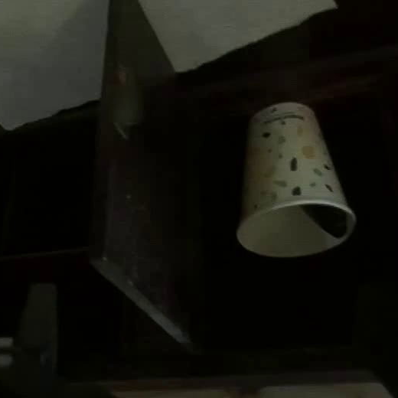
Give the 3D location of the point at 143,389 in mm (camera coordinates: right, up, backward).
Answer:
(-37, -128, -371)

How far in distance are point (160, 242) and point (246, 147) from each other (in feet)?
0.60

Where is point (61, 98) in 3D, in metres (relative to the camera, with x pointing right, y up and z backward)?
(-0.121, 0.089, -0.486)

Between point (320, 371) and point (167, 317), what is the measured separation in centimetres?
10.4

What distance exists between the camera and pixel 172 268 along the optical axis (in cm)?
35.5

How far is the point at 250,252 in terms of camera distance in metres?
0.46

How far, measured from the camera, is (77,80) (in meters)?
0.47

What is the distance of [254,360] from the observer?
373 millimetres

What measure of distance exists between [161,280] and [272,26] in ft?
0.72

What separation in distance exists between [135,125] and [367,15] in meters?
0.20

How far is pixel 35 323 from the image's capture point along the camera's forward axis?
12.6 cm

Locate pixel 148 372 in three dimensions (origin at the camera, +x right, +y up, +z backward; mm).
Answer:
(-34, -118, -376)

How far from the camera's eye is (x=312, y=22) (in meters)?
0.44

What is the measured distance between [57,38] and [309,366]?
299mm

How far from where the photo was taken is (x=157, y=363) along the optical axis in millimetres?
379

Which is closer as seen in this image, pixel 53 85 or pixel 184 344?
pixel 184 344

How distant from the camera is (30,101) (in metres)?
0.49

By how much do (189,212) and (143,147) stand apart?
0.08 metres

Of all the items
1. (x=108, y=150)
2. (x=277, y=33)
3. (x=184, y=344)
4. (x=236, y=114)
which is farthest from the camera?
(x=236, y=114)

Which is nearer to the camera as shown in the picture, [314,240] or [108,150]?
[108,150]

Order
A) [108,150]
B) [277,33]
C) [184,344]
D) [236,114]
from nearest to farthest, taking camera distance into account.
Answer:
1. [108,150]
2. [184,344]
3. [277,33]
4. [236,114]

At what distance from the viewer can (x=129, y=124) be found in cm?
33.8

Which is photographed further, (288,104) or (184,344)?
(288,104)
